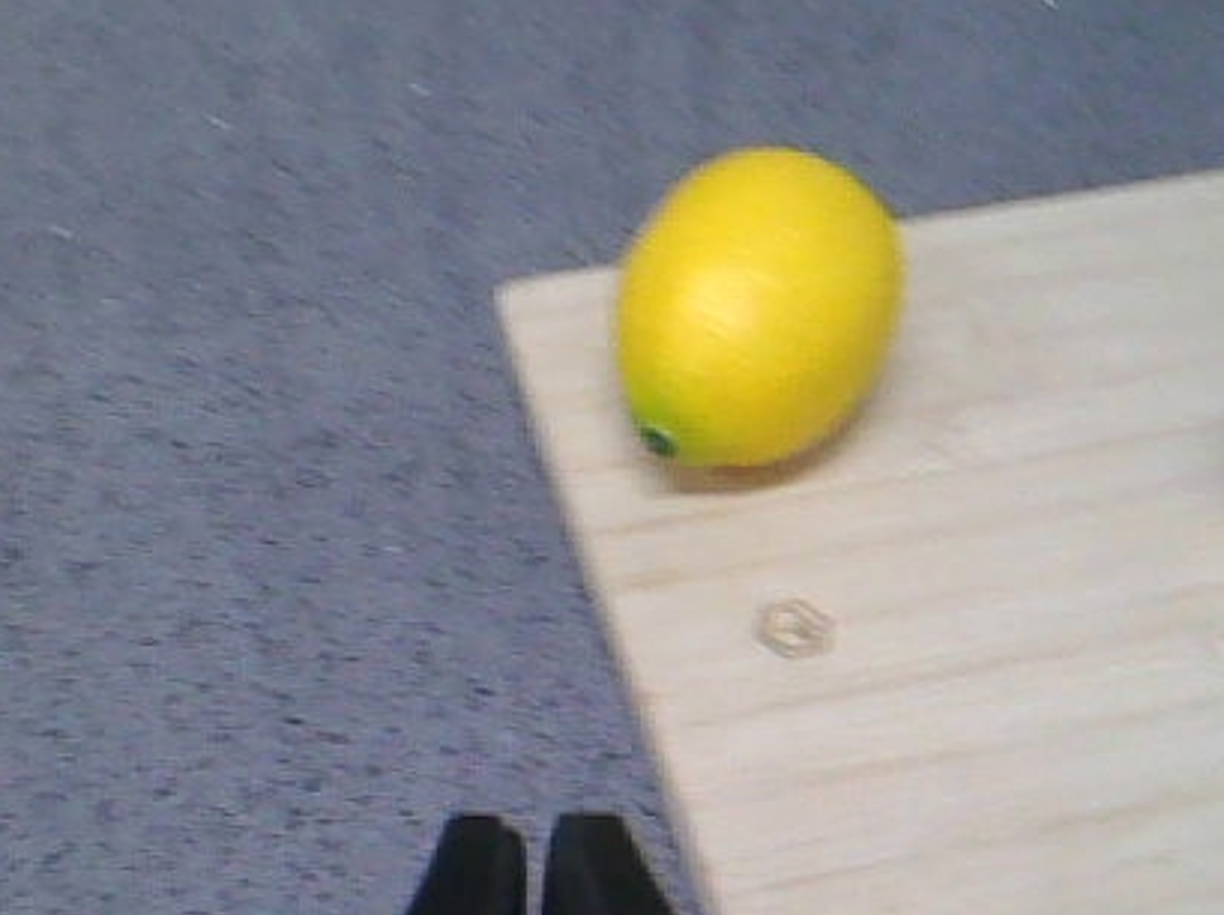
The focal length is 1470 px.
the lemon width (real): 7 centimetres
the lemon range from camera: 34 centimetres
